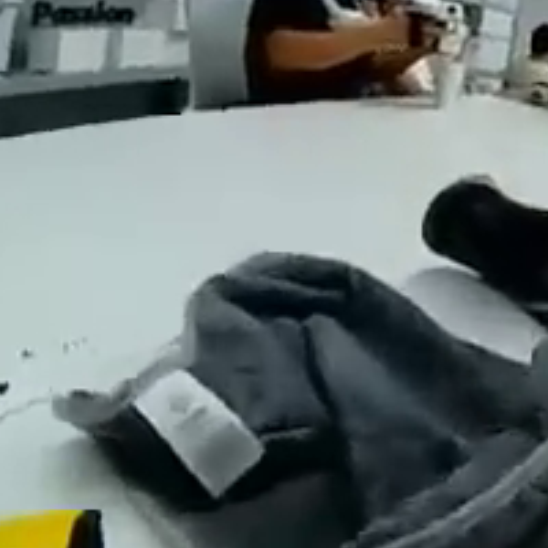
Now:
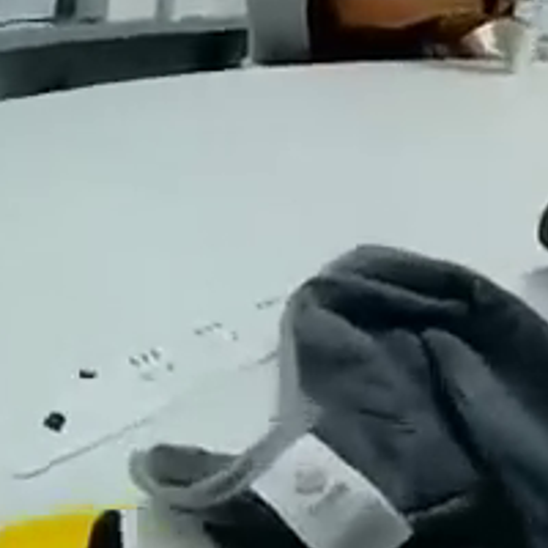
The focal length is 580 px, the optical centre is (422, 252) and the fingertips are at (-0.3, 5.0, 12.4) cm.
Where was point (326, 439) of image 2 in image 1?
[197, 376]
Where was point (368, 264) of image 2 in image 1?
[265, 265]
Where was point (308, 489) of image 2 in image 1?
[177, 408]
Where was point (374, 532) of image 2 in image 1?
[231, 448]
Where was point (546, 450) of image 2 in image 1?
[388, 394]
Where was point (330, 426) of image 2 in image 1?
[207, 373]
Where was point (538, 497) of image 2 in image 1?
[364, 420]
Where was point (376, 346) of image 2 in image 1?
[262, 327]
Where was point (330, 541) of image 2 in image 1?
[194, 450]
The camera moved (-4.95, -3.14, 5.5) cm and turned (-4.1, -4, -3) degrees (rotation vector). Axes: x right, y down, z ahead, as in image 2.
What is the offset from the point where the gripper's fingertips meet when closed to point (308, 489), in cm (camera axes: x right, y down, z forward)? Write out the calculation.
In image 1: (177, 408)
Lens distortion: noticeable, but triangulation still works here
With the camera's turn undone = (177, 408) rotated by (4.1, 4, 3) degrees = (220, 349)
Shift in y = 349 - 489 = -140 px
Pixels from centre = 349 - 252 = 97 px
Depth = (focal length × move down - pixels from centre × move ahead) / shift = (580 × (-3.14) - 97 × 5.5) / (-140) = (-1821.2 - 533.5) / (-140) = -2354.7 / (-140) = 16.8 cm
Right of the camera ≈ -3.6 cm
Down from the camera ≈ 7.4 cm
Offset = (right, down, depth) - fingertips = (-3.6, 7.4, 16.8) - (-0.3, 5.0, 12.4) = (-3.3, 2.4, 4.4) cm
Between the fingers? no
